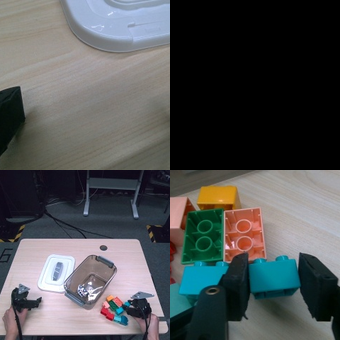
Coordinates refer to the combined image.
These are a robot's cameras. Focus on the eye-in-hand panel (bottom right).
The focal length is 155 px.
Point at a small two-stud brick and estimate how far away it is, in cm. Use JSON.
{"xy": [273, 275], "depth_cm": 8.6}
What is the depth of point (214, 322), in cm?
5.0
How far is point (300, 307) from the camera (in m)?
0.12
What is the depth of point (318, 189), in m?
0.17
